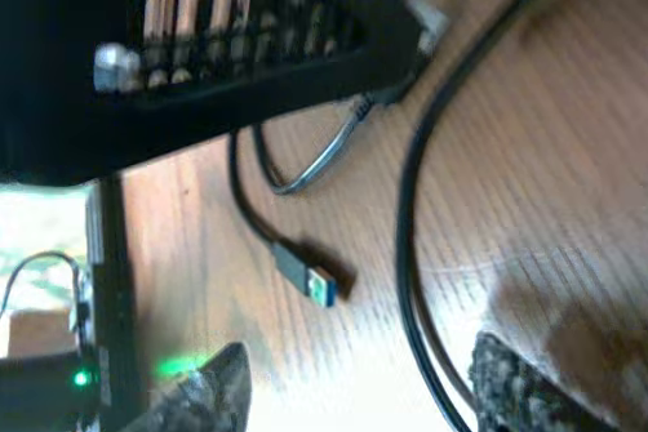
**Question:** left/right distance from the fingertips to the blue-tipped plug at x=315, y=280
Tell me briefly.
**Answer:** For the blue-tipped plug at x=315, y=280: 0.5 inches left.

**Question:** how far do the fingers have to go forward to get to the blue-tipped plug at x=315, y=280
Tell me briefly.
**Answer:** Close to 2.5 inches.

